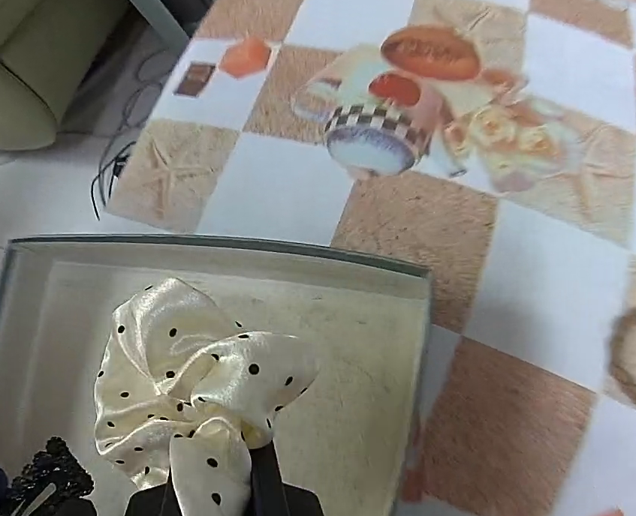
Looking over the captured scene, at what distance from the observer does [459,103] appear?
0.213 metres

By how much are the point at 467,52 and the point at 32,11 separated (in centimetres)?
82.4

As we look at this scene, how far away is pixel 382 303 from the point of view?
18.8 cm

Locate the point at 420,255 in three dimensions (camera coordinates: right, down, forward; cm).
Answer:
(4.4, -0.2, 19.5)

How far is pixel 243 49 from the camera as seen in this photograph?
0.835 feet

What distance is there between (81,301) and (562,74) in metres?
0.285

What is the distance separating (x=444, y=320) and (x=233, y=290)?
9.3 centimetres

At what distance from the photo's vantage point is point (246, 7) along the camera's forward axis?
0.875ft

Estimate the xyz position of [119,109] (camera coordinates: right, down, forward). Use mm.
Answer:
(-474, -393, 1048)

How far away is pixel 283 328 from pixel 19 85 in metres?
0.822

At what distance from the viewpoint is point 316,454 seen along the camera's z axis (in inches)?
6.87

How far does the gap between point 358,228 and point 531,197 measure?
8.1cm

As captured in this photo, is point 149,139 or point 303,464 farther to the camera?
point 149,139

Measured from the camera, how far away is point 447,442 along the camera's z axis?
0.552 ft

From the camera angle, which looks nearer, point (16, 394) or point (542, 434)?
point (542, 434)

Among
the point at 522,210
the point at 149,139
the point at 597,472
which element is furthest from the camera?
the point at 149,139

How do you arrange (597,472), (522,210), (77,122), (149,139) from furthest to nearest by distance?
(77,122)
(149,139)
(522,210)
(597,472)

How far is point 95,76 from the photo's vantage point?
1119 millimetres

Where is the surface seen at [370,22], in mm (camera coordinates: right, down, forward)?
(36, -135, 240)

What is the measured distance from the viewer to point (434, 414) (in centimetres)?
17.3

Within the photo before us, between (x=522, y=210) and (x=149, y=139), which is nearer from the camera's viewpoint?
(x=522, y=210)

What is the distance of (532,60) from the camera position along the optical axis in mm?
212

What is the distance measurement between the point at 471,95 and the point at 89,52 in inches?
38.25
